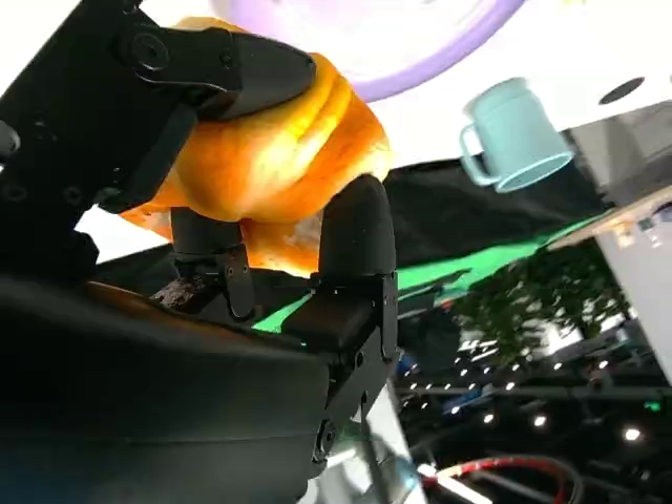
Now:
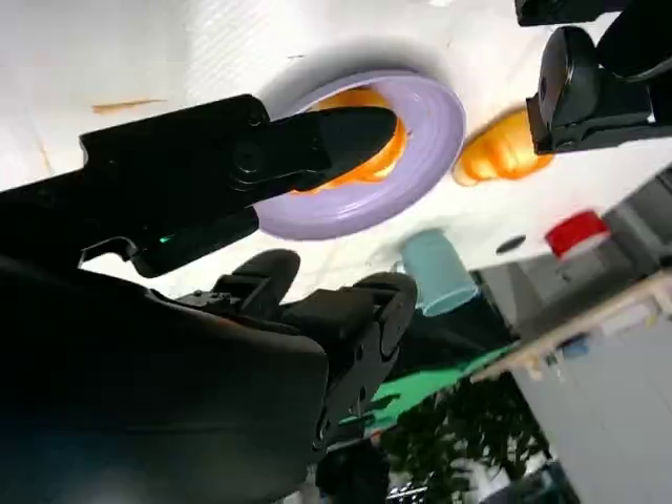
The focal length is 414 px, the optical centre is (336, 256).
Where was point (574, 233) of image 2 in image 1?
out of view
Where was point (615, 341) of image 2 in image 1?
out of view
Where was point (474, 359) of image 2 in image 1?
[556, 232]
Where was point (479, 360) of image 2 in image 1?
[561, 232]
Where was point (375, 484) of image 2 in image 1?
[446, 340]
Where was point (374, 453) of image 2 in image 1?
[445, 317]
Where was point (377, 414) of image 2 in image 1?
[447, 286]
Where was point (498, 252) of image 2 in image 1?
[601, 103]
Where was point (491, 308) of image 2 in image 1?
[580, 171]
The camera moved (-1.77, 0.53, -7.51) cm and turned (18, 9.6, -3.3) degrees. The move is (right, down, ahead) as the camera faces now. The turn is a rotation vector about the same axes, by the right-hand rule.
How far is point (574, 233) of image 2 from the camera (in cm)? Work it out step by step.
Same point in image 1: out of view, so can't triangulate
Estimated depth: about 68.8 cm
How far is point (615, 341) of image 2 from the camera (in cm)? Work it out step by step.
Same point in image 1: out of view, so can't triangulate
Estimated depth: about 172.2 cm
